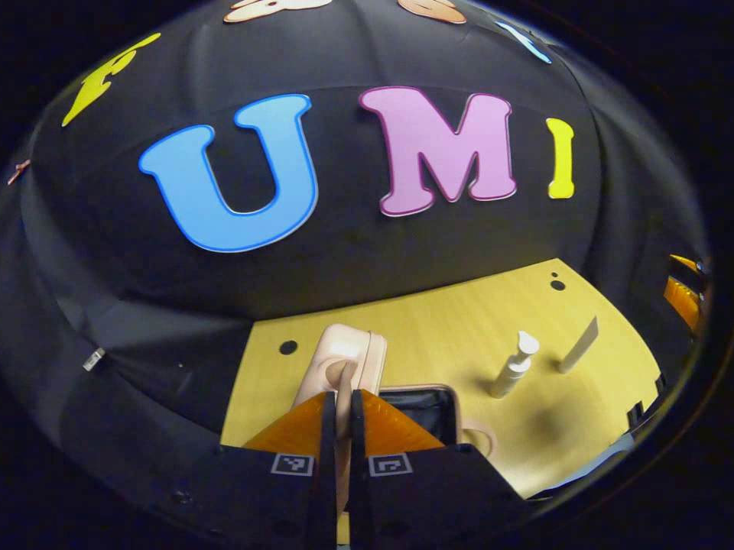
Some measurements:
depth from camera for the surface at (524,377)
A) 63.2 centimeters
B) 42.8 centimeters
B)
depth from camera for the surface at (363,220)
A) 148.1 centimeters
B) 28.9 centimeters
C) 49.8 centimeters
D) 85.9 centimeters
C)
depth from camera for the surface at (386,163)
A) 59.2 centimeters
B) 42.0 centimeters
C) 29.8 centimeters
B)
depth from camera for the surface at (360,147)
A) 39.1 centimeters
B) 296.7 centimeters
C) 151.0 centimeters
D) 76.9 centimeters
A)
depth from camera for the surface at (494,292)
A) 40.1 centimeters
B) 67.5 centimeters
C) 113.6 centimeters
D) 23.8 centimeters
B)
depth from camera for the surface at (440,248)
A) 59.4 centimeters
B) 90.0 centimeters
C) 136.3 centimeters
A)
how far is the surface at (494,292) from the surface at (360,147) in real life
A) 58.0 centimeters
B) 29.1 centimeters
A)
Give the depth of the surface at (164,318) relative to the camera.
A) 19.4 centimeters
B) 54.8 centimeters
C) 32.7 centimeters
B)
